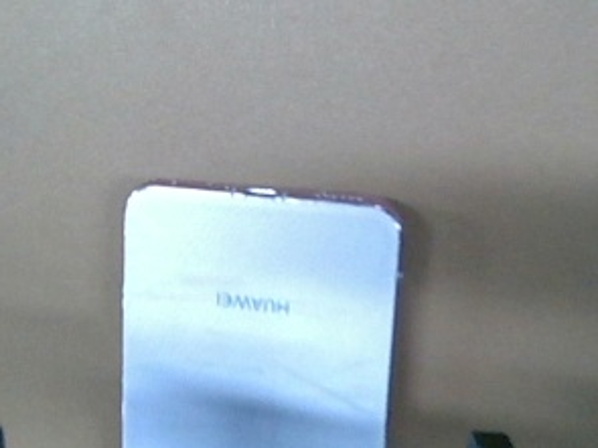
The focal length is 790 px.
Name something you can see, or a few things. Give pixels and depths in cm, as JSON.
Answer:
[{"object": "lilac-white phone", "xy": [262, 343], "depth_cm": 21.1}]

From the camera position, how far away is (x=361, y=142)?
21.2 cm

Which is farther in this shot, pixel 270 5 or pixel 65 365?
pixel 65 365

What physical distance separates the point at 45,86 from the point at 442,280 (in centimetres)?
12.4

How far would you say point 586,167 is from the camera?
205 mm

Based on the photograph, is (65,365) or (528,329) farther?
(65,365)

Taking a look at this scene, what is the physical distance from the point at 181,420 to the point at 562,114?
0.132 metres

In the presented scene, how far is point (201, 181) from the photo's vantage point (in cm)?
22.0

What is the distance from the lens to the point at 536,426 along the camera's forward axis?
0.729ft

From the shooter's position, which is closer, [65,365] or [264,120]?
[264,120]

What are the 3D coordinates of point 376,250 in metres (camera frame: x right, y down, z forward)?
(0.020, 0.006, 0.202)

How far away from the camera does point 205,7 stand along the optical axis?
209 mm

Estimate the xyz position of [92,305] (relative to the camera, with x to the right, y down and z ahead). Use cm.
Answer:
(-6.1, 2.4, 23.2)

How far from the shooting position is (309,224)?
203mm

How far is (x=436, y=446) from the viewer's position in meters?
0.228

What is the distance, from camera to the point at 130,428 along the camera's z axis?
0.728 feet

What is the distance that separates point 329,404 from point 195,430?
3.8 cm

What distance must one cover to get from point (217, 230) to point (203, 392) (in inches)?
1.80
